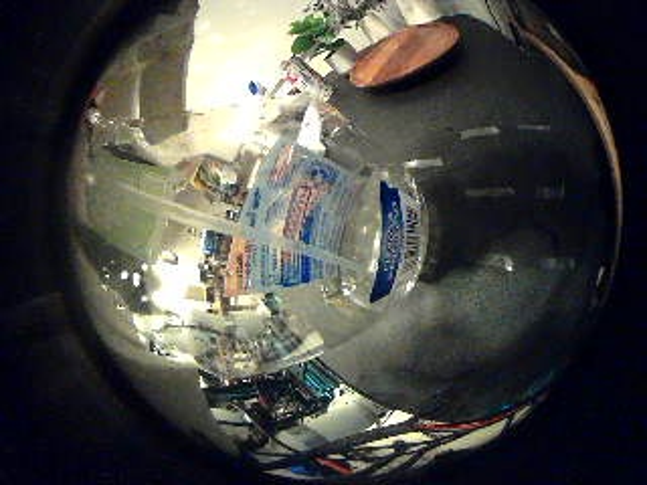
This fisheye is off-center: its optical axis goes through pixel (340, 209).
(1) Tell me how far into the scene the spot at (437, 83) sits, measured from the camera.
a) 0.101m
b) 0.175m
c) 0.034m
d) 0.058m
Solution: b) 0.175m
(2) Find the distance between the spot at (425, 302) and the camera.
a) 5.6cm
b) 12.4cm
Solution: b) 12.4cm
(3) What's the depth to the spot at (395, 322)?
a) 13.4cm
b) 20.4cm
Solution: a) 13.4cm
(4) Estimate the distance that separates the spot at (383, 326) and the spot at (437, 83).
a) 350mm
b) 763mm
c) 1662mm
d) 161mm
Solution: a) 350mm
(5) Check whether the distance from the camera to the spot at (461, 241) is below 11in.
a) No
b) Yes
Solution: b) Yes
